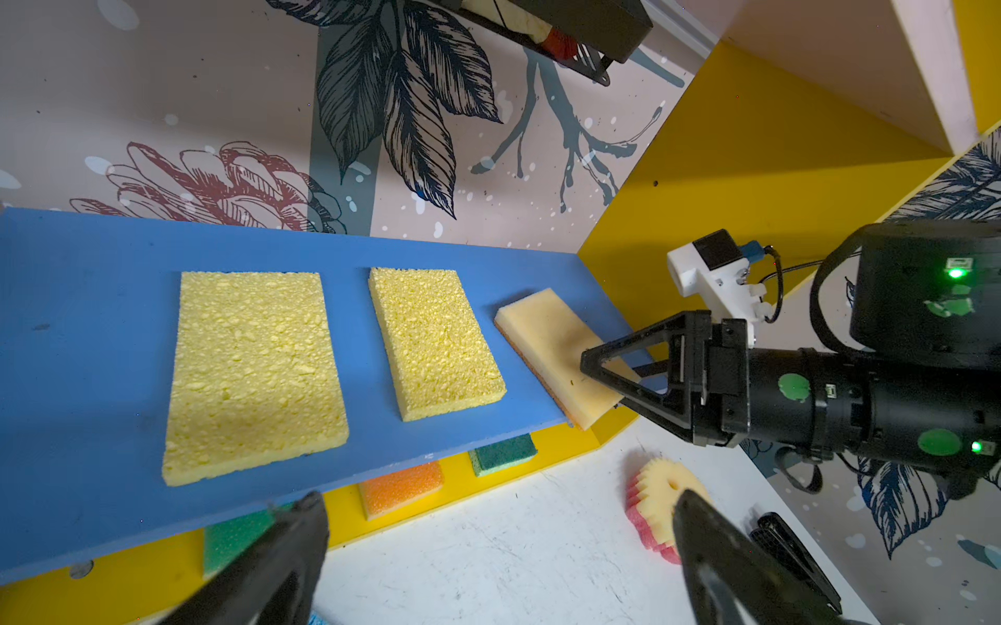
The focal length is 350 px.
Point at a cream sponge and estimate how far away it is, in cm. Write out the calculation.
Location: (547, 335)
Opposite edges: (522, 299), (609, 410)
Apparent span = √((609 − 522)² + (410 − 299)²) = 141 px
True span ≈ 11.6 cm
Depth = focal length × true span / apparent span = 350 × 11.6 / 141 = 28.8 cm
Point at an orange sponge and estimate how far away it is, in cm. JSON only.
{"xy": [401, 486], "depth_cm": 30.7}
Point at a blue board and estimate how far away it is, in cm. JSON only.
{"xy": [81, 324], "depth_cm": 18.8}
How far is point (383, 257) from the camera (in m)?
0.318
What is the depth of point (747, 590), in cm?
6.8
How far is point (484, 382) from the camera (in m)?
0.255
